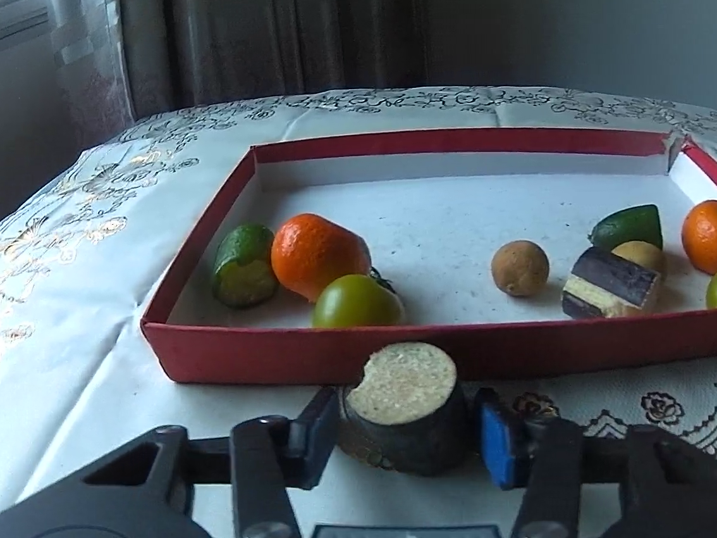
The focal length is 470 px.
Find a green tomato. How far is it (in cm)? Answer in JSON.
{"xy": [355, 300], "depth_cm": 17.3}
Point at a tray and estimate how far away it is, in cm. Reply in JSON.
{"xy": [432, 200], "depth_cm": 29.4}
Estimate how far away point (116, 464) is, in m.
0.077
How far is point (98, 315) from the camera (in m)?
0.223
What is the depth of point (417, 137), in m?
0.310
